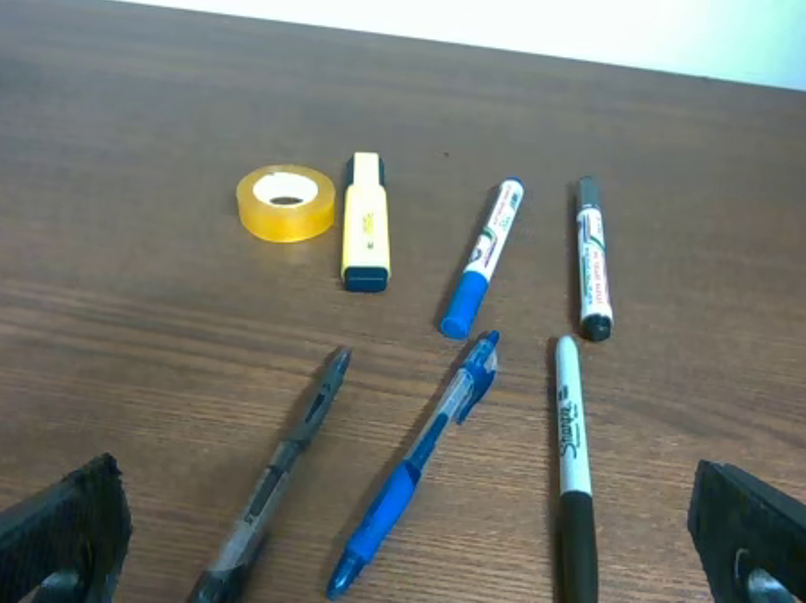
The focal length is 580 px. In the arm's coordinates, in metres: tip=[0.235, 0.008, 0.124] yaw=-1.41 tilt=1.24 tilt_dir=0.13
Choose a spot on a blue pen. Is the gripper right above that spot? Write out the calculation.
Blue pen: at (469, 386)
Where the gripper would land: below the picture
Gap right in the picture ≈ 0.037 m
Gap up in the picture ≈ 0.116 m
Picture right, in the arm's axes = (cos(yaw), sin(yaw)) = (cos(-1.41), sin(-1.41)) = (0.160, -0.987)
Picture up, in the arm's axes = (-sin(yaw), cos(yaw)) = (0.987, 0.160)
Move = gap right · picture right + gap up · picture up = 0.037 · (0.160, -0.987) + 0.116 · (0.987, 0.160) = (0.120, -0.018) m
Goal = tip + move = (0.235, 0.008) + (0.120, -0.018) = (0.355, -0.010) m
Length of the move = √(0.120² + (-0.018)²) = 0.121 m
Lined up (within 0.02 m)? 0.121 ≥ 0.02, so no
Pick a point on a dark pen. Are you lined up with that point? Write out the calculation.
Dark pen: at (237, 564)
Where the gripper would land: below the picture
Gap right in the picture ≈ -0.050 m
Gap up in the picture ≈ 0.032 m
Picture right, in the arm's axes = (cos(yaw), sin(yaw)) = (cos(-1.41), sin(-1.41)) = (0.160, -0.987)
Picture up, in the arm's axes = (-sin(yaw), cos(yaw)) = (0.987, 0.160)
Move = gap right · picture right + gap up · picture up = -0.050 · (0.160, -0.987) + 0.032 · (0.987, 0.160) = (0.024, 0.054) m
Goal = tip + move = (0.235, 0.008) + (0.024, 0.054) = (0.259, 0.062) m
Length of the move = √(0.024² + 0.054²) = 0.059 m
Lined up (within 0.02 m)? 0.059 ≥ 0.02, so no
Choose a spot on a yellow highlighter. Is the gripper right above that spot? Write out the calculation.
Yellow highlighter: at (367, 268)
Where the gripper would land: below the picture
Gap right in the picture ≈ -0.016 m
Gap up in the picture ≈ 0.183 m
Picture right, in the arm's axes = (cos(yaw), sin(yaw)) = (cos(-1.41), sin(-1.41)) = (0.160, -0.987)
Picture up, in the arm's axes = (-sin(yaw), cos(yaw)) = (0.987, 0.160)
Move = gap right · picture right + gap up · picture up = -0.016 · (0.160, -0.987) + 0.183 · (0.987, 0.160) = (0.178, 0.045) m
Goal = tip + move = (0.235, 0.008) + (0.178, 0.045) = (0.413, 0.053) m
Length of the move = √(0.178² + 0.045²) = 0.184 m
Lined up (within 0.02 m)? 0.184 ≥ 0.02, so no
